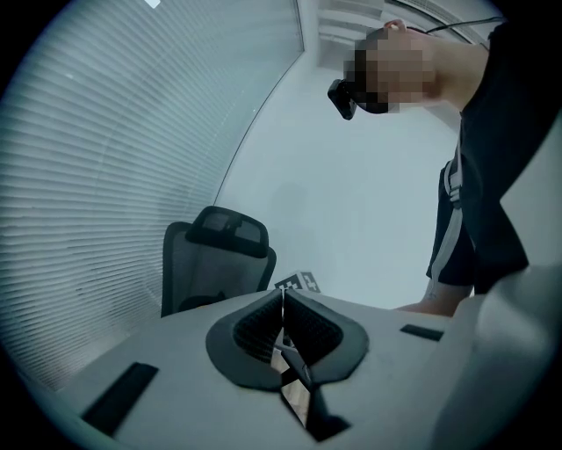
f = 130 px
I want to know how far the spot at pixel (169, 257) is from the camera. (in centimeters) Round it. 43 centimeters
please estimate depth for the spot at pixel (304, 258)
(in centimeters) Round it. 72 centimeters
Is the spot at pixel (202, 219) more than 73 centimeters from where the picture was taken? no
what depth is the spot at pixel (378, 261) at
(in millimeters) 711 millimeters
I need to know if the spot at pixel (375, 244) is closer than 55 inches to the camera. yes
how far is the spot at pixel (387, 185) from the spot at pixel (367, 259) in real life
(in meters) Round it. 0.49 meters
